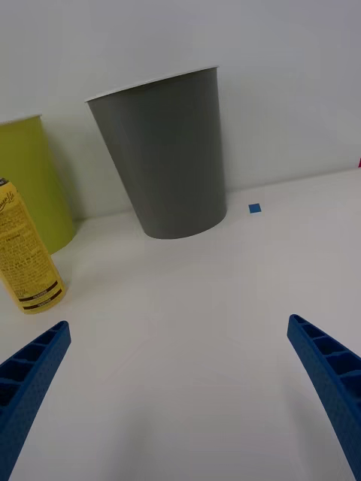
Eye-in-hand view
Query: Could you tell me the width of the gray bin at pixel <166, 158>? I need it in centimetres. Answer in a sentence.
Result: The breadth of the gray bin at pixel <166, 158> is about 16.9 centimetres.
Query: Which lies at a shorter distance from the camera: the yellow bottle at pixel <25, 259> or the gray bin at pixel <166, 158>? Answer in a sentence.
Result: Looking at the yellow bottle at pixel <25, 259> and the gray bin at pixel <166, 158>, the camera sits closer to the yellow bottle.
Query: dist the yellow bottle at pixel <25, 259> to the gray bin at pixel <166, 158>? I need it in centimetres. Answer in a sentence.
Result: The direct distance between the yellow bottle at pixel <25, 259> and the gray bin at pixel <166, 158> works out to 22.6 centimetres.
